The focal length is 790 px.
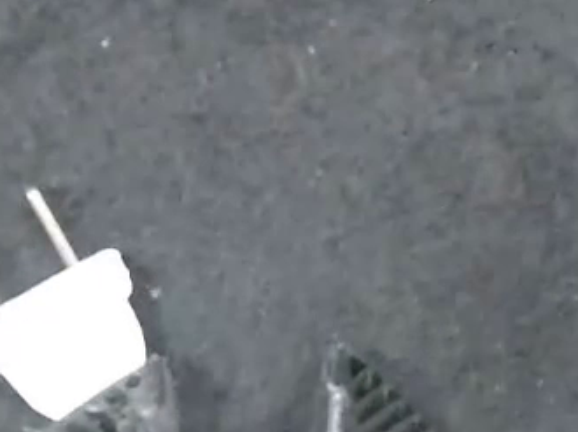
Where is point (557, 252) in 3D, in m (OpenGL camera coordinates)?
(0.043, -0.006, -0.131)

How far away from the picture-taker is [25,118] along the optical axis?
10.9 cm

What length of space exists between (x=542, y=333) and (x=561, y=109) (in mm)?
37

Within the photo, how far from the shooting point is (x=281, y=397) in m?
0.127

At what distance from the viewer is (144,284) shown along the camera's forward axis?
0.118 metres

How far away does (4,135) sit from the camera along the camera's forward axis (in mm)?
109

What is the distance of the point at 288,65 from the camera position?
11.5cm

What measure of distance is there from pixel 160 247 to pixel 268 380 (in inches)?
1.12

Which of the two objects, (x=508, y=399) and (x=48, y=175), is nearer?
(x=48, y=175)

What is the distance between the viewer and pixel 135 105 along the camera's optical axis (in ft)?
0.367

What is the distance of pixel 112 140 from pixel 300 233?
3.1 centimetres

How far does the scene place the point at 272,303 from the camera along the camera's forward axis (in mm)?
123

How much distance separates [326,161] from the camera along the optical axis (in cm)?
12.0

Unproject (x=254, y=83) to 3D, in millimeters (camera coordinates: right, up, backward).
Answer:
(-5, 19, -115)

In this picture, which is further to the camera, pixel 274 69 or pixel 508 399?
pixel 508 399

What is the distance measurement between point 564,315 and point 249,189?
2.27 inches

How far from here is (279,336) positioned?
125 mm

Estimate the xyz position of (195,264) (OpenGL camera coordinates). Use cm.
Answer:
(-1.4, -0.7, -11.9)

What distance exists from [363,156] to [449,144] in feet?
0.044
